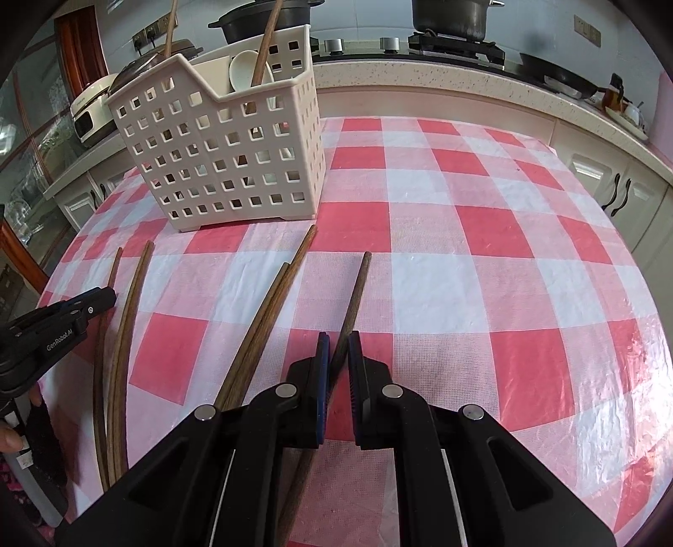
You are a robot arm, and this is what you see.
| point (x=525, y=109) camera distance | 27.6 cm |
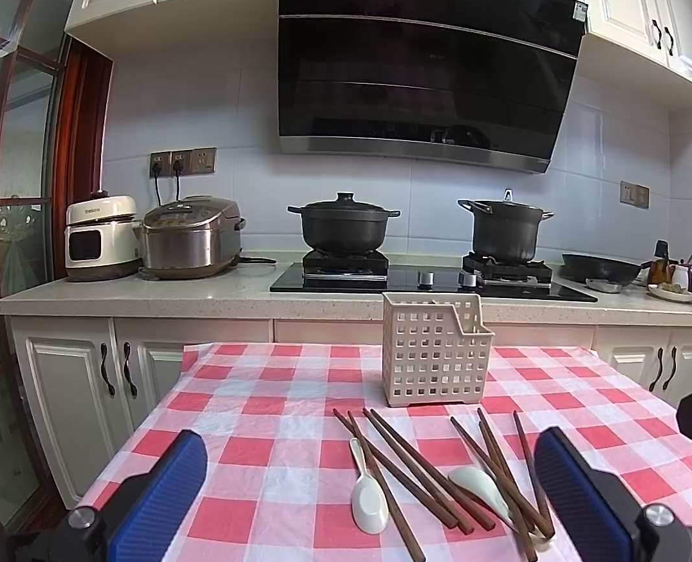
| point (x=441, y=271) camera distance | 117.5 cm |
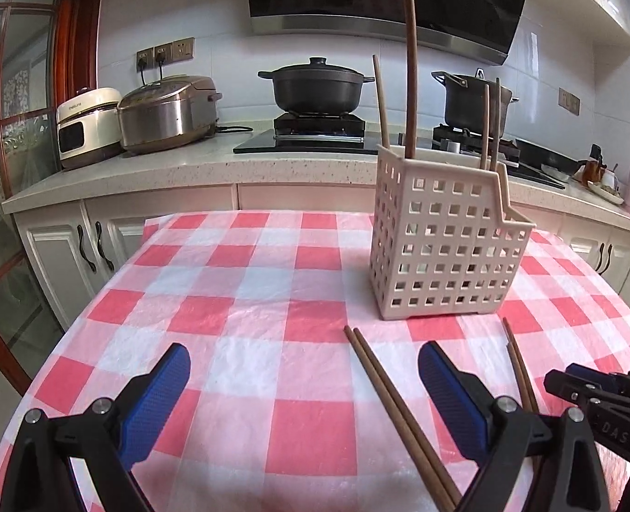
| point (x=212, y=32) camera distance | 75.2 cm |
